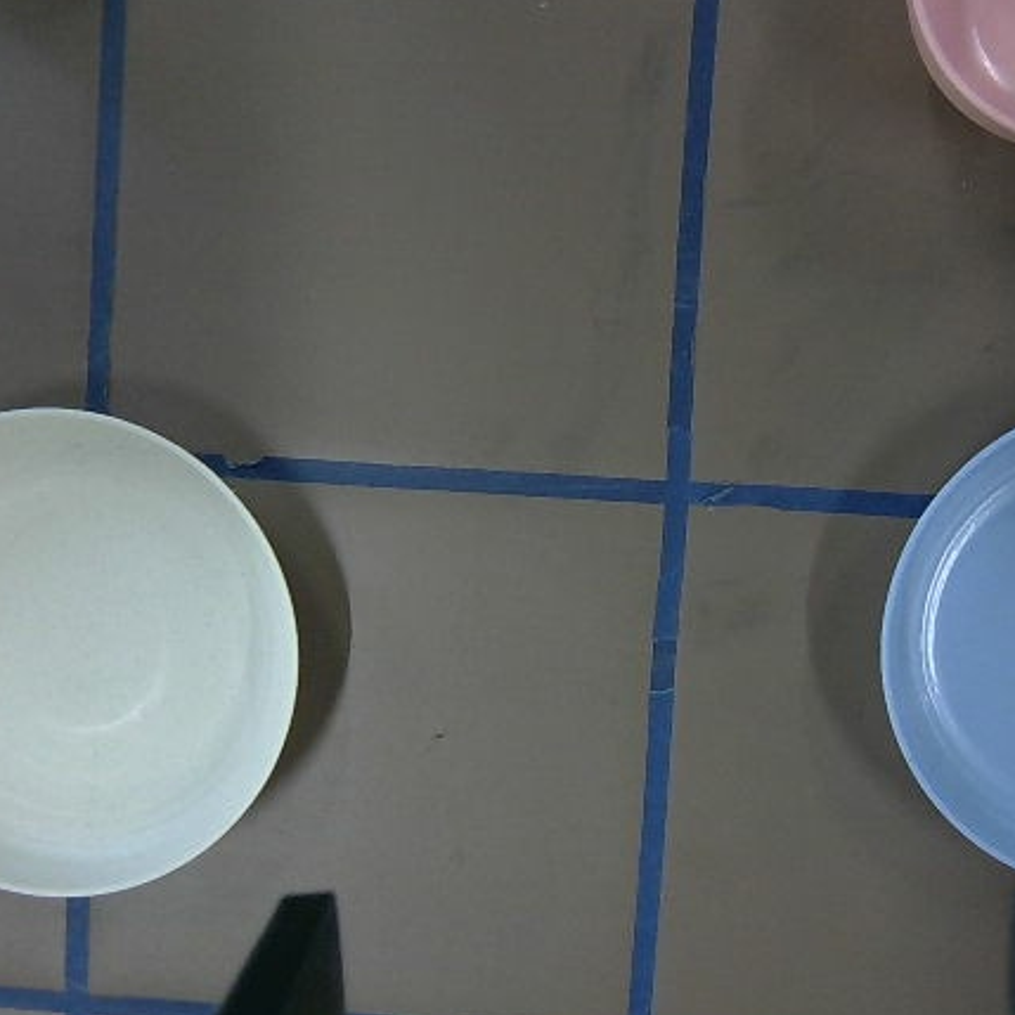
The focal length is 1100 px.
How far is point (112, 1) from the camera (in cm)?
45.8
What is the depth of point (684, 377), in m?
0.459
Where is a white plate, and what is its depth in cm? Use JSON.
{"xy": [65, 639], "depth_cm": 46.7}
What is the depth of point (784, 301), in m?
0.456
